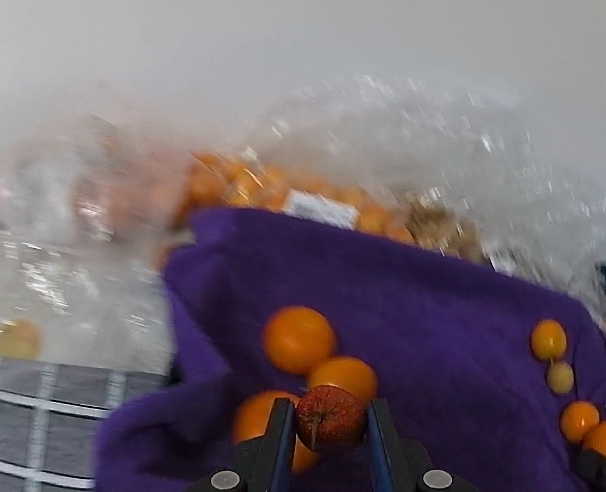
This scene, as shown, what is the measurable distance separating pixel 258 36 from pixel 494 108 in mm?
258

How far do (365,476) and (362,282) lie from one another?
0.479ft

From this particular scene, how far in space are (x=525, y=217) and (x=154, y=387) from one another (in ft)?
1.218

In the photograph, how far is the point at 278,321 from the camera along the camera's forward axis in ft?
0.653

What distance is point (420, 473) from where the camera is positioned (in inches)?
2.78

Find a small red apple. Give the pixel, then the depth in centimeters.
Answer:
[331,419], 9.9 centimeters

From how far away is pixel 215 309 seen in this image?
19.9 centimetres

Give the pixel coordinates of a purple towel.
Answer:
[426, 313]

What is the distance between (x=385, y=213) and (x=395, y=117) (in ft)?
0.291

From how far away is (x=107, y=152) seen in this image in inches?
9.83

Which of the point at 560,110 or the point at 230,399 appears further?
the point at 560,110

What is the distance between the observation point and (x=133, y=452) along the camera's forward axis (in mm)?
115

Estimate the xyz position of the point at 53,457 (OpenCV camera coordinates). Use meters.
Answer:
(-0.130, 0.097, 0.132)

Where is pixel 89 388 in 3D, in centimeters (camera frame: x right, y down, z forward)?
(-11.8, 7.1, 16.5)

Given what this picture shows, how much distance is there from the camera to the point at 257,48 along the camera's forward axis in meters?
0.326

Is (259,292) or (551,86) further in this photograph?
(551,86)

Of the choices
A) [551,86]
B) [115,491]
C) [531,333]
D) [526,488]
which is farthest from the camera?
[551,86]

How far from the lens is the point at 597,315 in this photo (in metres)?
0.330

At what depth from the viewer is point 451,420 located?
19.2 cm
